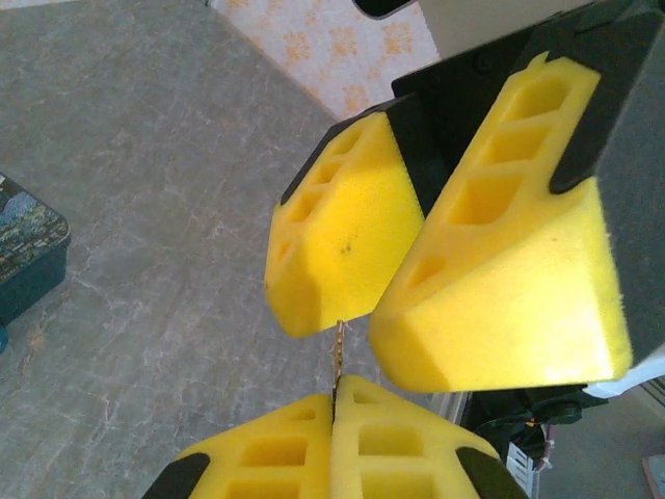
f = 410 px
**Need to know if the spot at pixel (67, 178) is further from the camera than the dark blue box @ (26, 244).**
Yes.

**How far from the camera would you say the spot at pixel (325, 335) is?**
47.4 centimeters.

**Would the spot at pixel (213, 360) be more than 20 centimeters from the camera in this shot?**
Yes.

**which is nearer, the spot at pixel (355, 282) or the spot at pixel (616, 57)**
The spot at pixel (616, 57).

